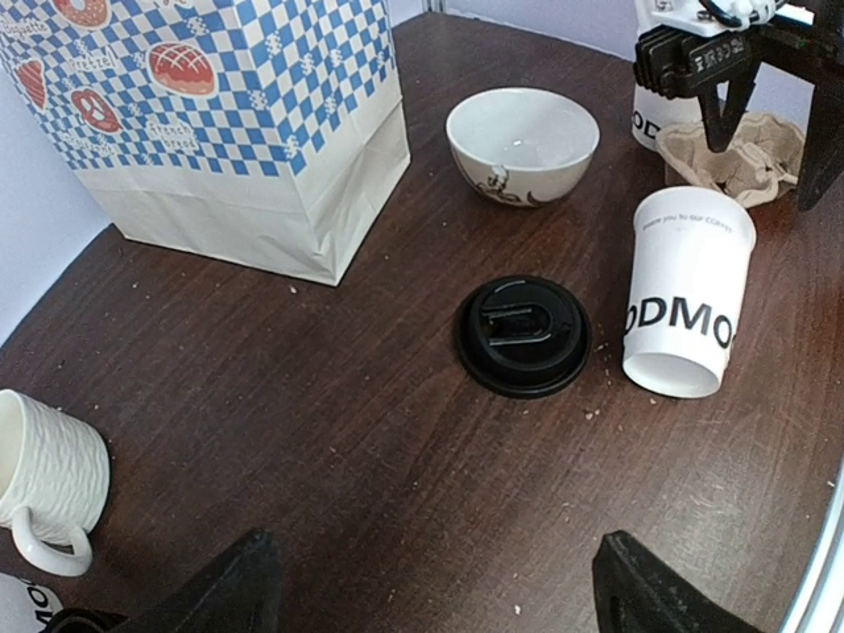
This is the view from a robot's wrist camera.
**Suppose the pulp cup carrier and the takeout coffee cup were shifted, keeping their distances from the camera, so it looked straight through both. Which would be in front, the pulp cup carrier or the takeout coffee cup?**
the takeout coffee cup

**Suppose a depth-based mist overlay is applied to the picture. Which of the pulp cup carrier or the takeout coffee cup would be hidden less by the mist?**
the takeout coffee cup

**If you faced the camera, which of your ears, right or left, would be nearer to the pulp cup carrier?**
left

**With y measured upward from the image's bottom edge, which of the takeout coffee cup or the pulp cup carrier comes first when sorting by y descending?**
the pulp cup carrier

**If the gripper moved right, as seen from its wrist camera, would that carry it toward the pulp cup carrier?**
yes

